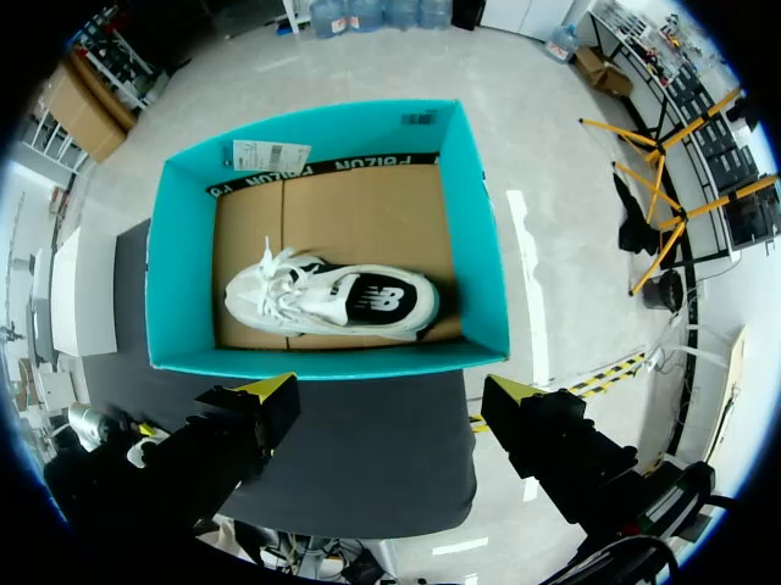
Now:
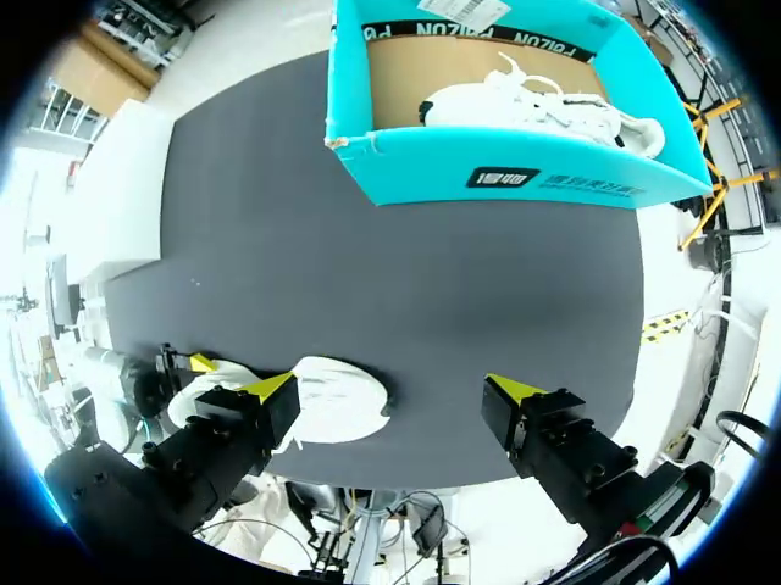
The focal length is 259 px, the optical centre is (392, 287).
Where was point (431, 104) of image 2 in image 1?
[226, 294]
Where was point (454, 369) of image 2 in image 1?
[277, 461]
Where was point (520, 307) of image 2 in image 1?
[313, 432]
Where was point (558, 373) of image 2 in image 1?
[360, 478]
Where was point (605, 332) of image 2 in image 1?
[407, 454]
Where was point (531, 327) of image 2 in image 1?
[325, 445]
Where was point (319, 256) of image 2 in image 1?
[197, 380]
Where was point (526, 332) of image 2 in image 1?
[322, 448]
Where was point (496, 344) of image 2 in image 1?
[300, 452]
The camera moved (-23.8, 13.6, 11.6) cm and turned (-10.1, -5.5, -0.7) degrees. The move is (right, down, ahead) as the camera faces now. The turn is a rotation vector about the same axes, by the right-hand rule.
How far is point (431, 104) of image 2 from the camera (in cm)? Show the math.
Same point in image 1: (226, 294)
Lens distortion: too large to triangulate
Depth ≈ 21.2 cm
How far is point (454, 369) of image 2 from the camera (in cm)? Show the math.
Same point in image 1: (277, 461)
Lens distortion: too large to triangulate
Depth ≈ 28.7 cm
